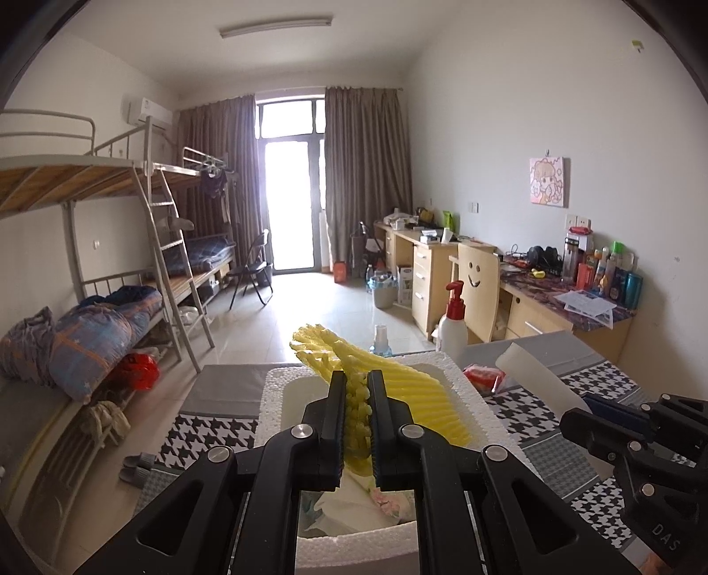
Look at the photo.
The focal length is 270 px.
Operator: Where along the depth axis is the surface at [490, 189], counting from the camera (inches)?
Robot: About 70.8 in from the camera.
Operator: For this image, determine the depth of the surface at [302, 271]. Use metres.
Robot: Maybe 3.907 m.
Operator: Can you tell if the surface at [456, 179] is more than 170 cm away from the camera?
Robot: Yep
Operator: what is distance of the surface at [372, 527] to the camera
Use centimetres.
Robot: Roughly 14.4 cm.
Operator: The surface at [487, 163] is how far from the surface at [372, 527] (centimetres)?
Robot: approx 229.5 cm
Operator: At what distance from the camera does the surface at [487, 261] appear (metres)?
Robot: It's roughly 1.076 m from the lens.
